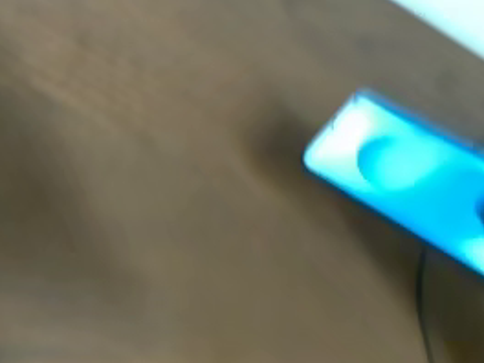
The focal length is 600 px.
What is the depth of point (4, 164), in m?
0.430
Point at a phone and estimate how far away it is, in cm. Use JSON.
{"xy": [382, 154], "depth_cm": 39.3}
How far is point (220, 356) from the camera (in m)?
0.465
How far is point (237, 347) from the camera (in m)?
0.474
